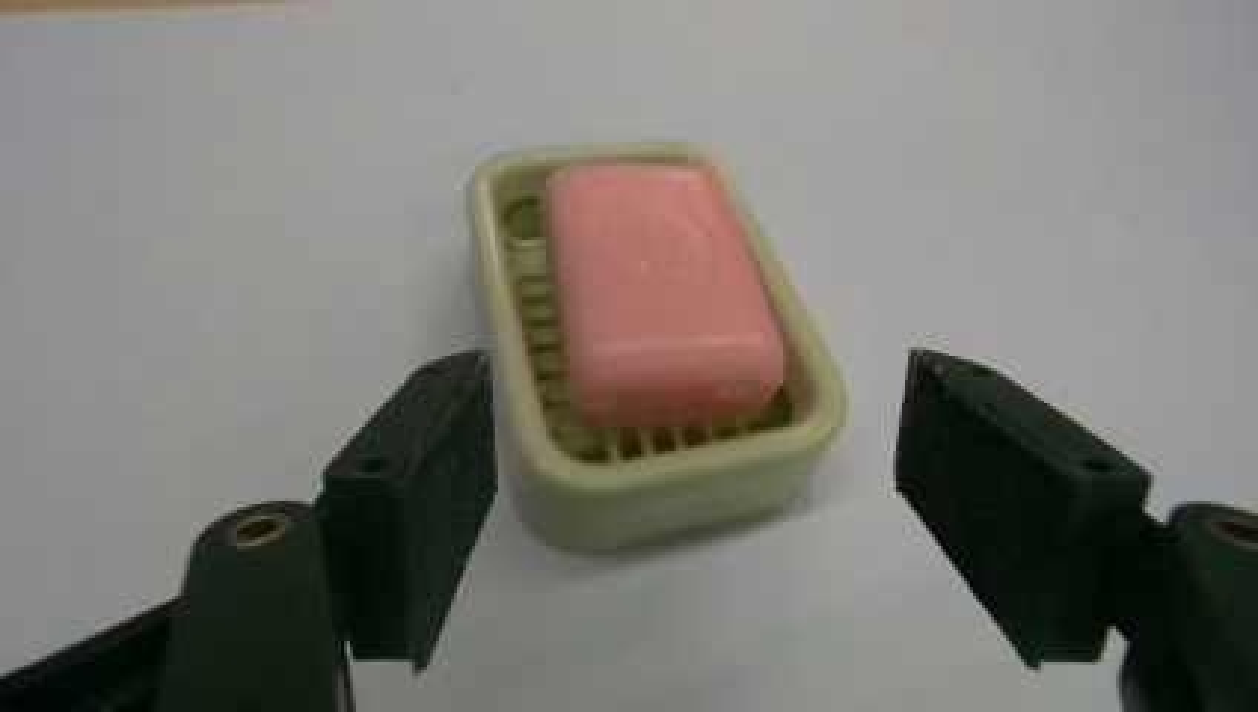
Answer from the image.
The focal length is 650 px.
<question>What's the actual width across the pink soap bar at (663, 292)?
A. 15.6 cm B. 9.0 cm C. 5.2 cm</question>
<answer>C. 5.2 cm</answer>
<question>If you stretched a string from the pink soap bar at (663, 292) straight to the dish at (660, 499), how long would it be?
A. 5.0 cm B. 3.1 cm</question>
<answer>A. 5.0 cm</answer>
